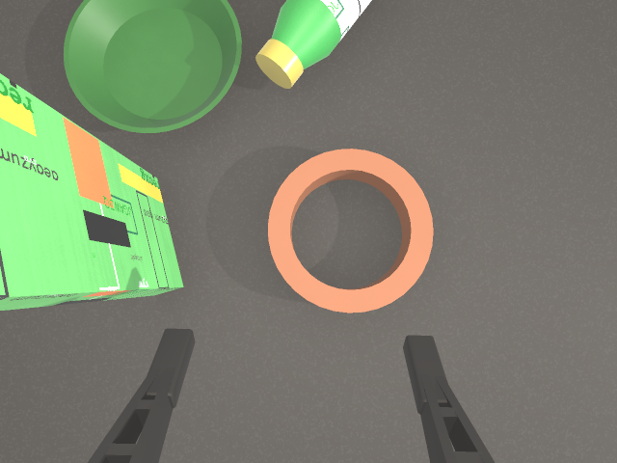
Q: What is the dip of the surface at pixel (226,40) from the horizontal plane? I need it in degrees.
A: Approximately 53 degrees.
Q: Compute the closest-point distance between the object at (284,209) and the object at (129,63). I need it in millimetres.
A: Approximately 68mm.
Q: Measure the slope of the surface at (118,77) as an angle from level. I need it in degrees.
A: Approximately 0 degrees.
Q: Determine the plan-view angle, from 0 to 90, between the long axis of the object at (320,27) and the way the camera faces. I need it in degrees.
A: Approximately 37 degrees.
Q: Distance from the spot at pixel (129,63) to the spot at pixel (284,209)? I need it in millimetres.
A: Approximately 161mm.
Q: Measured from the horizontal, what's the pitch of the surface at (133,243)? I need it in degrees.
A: Approximately 90 degrees.
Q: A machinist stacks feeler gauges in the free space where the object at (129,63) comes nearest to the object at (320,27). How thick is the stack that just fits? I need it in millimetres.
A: Approximately 10mm.
